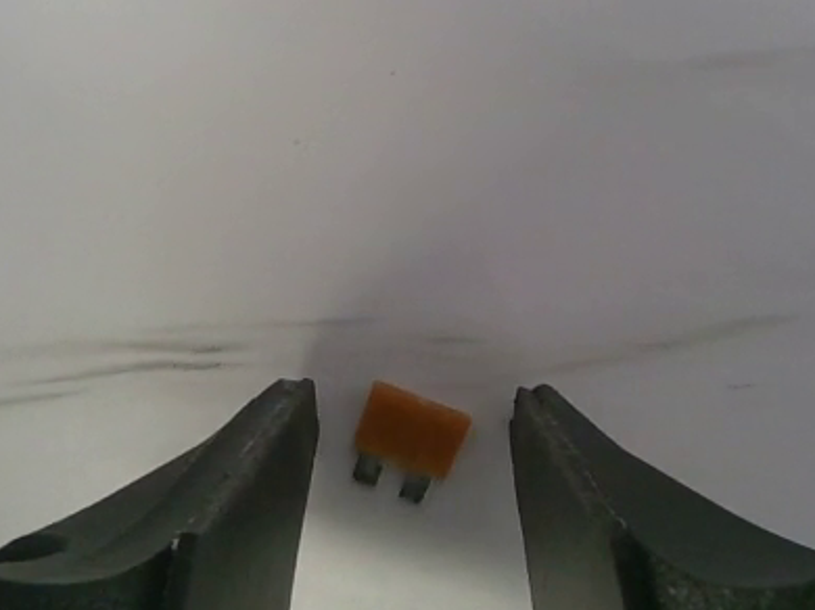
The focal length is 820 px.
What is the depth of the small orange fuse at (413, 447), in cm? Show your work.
Real size ≈ 1.9 cm
Edges: (359, 427), (452, 463)
Apparent size = √((452 - 359)² + (463 - 427)²) = 100 px
Depth = focal length · real size / apparent size = 820 · 1.9 / 100 = 15.6 cm
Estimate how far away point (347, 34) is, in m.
0.15
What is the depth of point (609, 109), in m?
0.15
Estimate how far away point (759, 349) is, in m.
0.15
